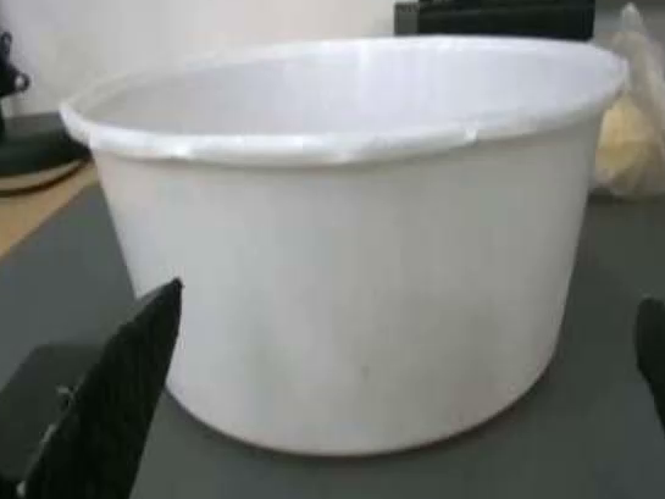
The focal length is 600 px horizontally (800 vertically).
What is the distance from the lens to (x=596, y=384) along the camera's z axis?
9.37 inches

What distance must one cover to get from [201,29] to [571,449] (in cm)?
69.0

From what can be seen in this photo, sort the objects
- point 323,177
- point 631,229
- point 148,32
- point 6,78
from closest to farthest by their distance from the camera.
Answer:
point 323,177
point 631,229
point 6,78
point 148,32

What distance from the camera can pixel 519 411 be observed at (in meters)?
0.23

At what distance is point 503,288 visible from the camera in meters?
0.21

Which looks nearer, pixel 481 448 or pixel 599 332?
pixel 481 448

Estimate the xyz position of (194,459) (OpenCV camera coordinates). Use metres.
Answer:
(-0.053, 0.060, 0.226)

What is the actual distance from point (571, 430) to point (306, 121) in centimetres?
22.1

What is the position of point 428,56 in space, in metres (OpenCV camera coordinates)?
(0.057, -0.085, 0.355)

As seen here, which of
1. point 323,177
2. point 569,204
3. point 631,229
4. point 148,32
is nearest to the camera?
point 323,177

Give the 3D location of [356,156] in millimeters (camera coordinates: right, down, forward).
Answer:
(7, -19, 169)

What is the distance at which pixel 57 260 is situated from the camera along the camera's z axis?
400 millimetres

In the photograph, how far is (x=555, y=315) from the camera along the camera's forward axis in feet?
0.78

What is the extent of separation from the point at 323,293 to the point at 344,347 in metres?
0.02

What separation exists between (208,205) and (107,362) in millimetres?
88

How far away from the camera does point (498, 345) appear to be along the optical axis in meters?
0.21

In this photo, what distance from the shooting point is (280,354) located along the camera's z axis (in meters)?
0.21

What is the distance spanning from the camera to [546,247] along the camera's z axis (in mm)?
212

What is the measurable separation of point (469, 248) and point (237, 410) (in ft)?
0.32

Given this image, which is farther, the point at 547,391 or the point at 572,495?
the point at 547,391

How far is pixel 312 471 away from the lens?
217 mm

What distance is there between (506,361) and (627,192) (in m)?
0.24
